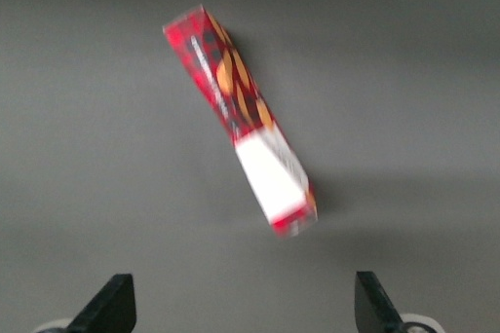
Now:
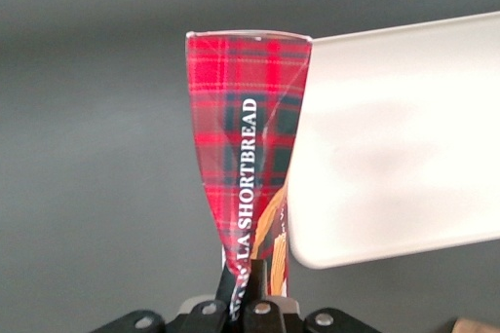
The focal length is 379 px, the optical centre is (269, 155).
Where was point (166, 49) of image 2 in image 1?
[447, 9]
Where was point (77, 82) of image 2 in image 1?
[348, 28]
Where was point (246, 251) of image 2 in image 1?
moved
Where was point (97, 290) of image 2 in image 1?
[320, 246]
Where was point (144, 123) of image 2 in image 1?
[408, 82]
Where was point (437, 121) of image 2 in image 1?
out of view
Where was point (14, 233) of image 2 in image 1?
hidden
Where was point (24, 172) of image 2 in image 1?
[274, 112]
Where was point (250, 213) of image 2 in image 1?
out of view
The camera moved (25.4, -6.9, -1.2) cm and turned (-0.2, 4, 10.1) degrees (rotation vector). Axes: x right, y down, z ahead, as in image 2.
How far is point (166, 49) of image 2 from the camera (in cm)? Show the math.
Same point in image 1: (447, 9)
Lens distortion: small
Corrected for the turn = (447, 9) rotated by (0.2, -4, -10.1) degrees = (389, -14)
Parallax in x = 389 - 166 = 223 px
Pixels from centre = 389 - 269 = 120 px
Depth = (focal length · move right - pixels from centre · move ahead) / parallax = (379 · 25.4 - 120 · (-1.2)) / 223 = (9626.6 - (-144)) / 223 = 9770.6 / 223 = 43.8 cm
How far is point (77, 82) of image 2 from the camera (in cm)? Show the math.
Same point in image 1: (348, 28)
Lens distortion: small
Corrected for the turn = (348, 28) rotated by (0.2, -4, -10.1) degrees = (298, 18)
Parallax in x = 298 - 77 = 221 px
Pixels from centre = 298 - 269 = 29 px
Depth = (focal length · move right - pixels from centre · move ahead) / parallax = (379 · 25.4 - 29 · (-1.2)) / 221 = (9626.6 - (-34.8)) / 221 = 9661.4 / 221 = 43.7 cm
